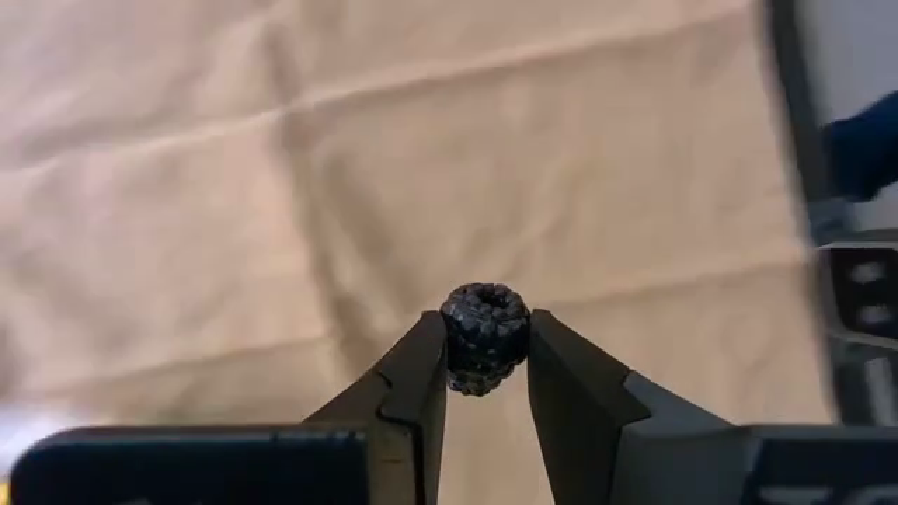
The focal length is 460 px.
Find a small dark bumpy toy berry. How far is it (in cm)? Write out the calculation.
Pixel: (484, 310)
Edge pixels: (485, 284), (485, 393)
Size in pixels = 393 − 284 = 109 px
Physical size ≈ 2.5 cm
Depth = focal length × physical size ÷ size in pixels = 460 × 2.5 ÷ 109 = 10.6 cm
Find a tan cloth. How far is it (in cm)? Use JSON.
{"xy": [288, 162], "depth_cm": 21.5}
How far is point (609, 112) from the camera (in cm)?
21.4
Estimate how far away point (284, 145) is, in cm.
21.5
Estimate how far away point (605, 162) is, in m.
0.214
